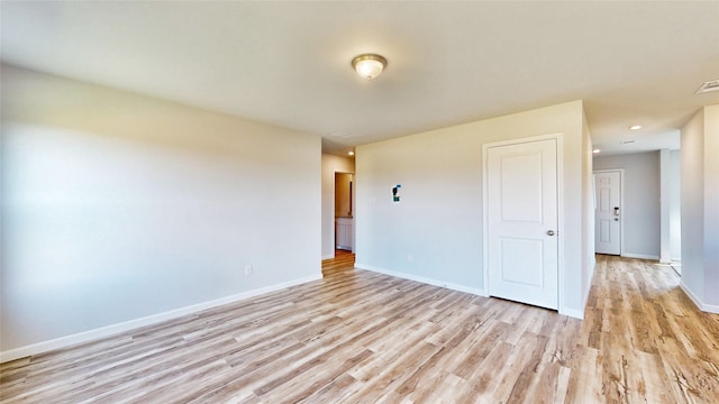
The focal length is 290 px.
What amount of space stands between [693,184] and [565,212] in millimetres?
2070

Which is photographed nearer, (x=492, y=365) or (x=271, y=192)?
(x=492, y=365)

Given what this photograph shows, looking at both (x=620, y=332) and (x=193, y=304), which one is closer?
(x=620, y=332)

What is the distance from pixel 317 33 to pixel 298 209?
3.01 m

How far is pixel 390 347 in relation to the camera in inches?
102

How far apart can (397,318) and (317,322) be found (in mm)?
895

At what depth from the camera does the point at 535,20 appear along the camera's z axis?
5.91ft

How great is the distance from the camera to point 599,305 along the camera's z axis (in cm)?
361

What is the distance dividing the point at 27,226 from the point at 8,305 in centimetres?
67

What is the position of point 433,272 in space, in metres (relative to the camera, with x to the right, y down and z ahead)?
(1.17, 1.12, 4.55)

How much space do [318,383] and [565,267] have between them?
3017 mm

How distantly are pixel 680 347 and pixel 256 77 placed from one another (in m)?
4.55

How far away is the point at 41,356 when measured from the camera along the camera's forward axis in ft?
8.03

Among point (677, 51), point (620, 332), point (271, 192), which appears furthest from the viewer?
point (271, 192)

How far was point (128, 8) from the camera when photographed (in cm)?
170

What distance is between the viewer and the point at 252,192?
3988 millimetres

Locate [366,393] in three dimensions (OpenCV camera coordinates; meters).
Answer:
(0.05, 1.32, 1.96)

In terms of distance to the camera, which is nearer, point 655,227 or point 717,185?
point 717,185

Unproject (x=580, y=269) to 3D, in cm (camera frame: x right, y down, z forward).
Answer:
(248, 76, 321)

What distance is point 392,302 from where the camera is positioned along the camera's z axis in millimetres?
3730

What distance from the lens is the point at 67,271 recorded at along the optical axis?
8.63 feet

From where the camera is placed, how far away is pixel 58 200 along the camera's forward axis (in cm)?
258

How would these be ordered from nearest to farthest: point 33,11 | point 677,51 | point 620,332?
1. point 33,11
2. point 677,51
3. point 620,332
